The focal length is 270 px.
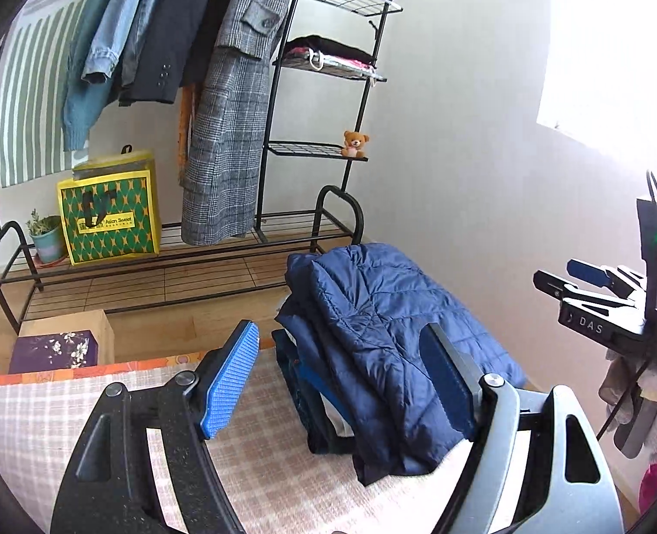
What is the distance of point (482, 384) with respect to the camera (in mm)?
67

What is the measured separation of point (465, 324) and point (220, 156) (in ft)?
2.005

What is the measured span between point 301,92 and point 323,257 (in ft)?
3.449

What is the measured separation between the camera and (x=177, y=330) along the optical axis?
77.0 centimetres

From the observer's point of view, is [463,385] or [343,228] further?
[343,228]

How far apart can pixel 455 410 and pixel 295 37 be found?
1.367m

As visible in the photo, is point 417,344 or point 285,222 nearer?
point 417,344

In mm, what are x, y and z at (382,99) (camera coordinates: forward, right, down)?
(1245, 293, -921)

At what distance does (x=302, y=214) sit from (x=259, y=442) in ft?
3.557

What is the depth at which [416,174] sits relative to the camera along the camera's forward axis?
114.7cm

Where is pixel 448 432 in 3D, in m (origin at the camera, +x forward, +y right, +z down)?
(0.195, 0.109, 0.155)

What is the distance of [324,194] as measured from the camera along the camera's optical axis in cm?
120.0

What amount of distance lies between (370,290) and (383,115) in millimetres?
1278

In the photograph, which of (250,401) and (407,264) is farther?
(407,264)

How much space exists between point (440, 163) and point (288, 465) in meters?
1.156

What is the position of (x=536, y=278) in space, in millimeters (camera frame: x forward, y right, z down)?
(183, 182, 13)

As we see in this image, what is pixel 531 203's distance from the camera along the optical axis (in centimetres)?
70.1

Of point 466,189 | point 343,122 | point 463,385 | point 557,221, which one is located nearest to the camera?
point 463,385

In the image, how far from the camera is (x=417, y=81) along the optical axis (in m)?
1.014

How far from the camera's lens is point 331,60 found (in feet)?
1.992

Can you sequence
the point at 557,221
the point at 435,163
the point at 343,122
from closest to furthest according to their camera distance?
the point at 557,221 → the point at 435,163 → the point at 343,122

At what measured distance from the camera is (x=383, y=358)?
0.251 m

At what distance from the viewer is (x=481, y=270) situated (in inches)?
36.29
